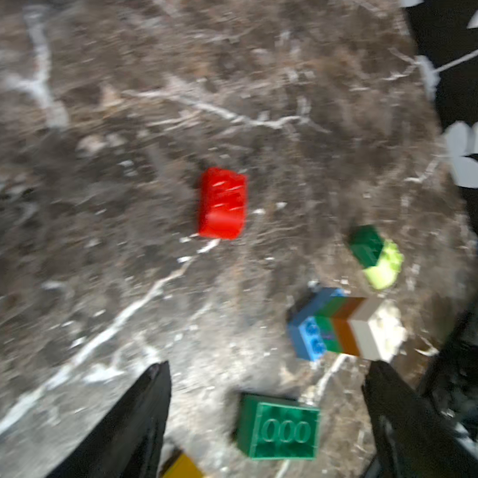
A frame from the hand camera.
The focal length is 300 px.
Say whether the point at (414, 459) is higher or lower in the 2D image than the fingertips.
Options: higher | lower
lower

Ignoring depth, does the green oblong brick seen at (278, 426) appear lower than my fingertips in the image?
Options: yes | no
yes

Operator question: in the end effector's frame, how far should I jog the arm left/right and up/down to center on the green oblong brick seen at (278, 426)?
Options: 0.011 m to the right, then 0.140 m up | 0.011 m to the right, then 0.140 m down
0.011 m to the right, then 0.140 m down

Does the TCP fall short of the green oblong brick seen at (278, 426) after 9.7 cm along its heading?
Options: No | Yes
No

